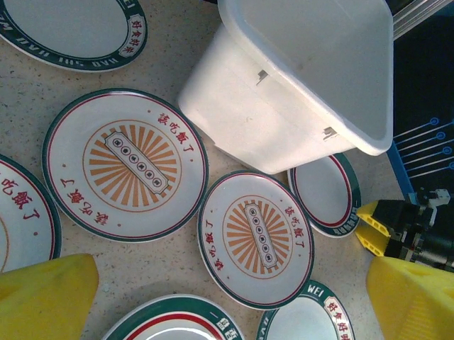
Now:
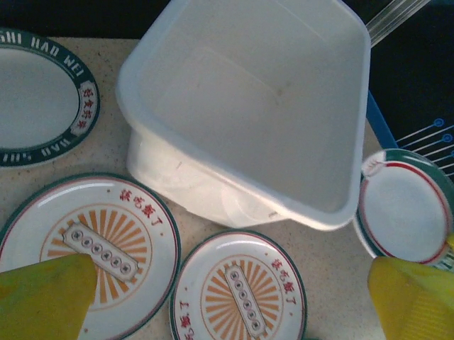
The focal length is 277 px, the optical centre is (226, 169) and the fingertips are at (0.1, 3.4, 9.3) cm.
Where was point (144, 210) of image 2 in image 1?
[178, 136]
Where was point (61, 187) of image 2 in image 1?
[108, 96]
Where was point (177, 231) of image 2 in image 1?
[207, 160]
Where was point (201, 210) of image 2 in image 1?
[231, 145]
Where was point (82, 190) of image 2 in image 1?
[126, 104]
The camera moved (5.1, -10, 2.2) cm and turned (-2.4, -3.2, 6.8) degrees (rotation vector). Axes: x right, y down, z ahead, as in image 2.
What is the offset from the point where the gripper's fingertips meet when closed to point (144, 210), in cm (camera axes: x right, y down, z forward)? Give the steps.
In image 1: (178, 136)
Lens distortion: small
Without the rotation = (178, 136) rotated by (2.4, 3.2, -6.8) degrees = (189, 130)
Shift in y = 130 - 210 = -80 px
Pixels from centre = 130 - 169 = -39 px
Depth = (focal length * move down - pixels from centre * move ahead) / shift = (277 * (-10) - (-39) * 2.2) / (-80) = (-2770 - (-85.8)) / (-80) = -2684.2 / (-80) = 33.6 cm
Right of the camera = (x - centre x) * depth / focal length = (144 - 226) * 33.6 / 277 = -9.9 cm
Down from the camera = (y - centre y) * depth / focal length = (210 - 169) * 33.6 / 277 = 5.0 cm
Offset = (right, down, depth) - fingertips = (-9.9, 5.0, 33.6) - (0.1, 3.4, 9.3) = (-10.0, 1.6, 24.3) cm
If I closed now, would that point be between the fingertips? no
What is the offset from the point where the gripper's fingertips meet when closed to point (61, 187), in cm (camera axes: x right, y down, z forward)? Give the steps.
In image 1: (108, 96)
Lens distortion: small
Without the rotation = (108, 96) rotated by (2.4, 3.2, -6.8) degrees = (116, 99)
Shift in y = 99 - 187 = -88 px
Pixels from centre = 99 - 169 = -70 px
Depth = (focal length * move down - pixels from centre * move ahead) / shift = (277 * (-10) - (-70) * 2.2) / (-88) = (-2770 - (-154)) / (-88) = -2616 / (-88) = 29.7 cm
Right of the camera: about -17.9 cm
Down from the camera: about 1.9 cm
Offset = (right, down, depth) - fingertips = (-17.9, 1.9, 29.7) - (0.1, 3.4, 9.3) = (-18.0, -1.5, 20.4) cm
If I closed now, would that point be between the fingertips? no
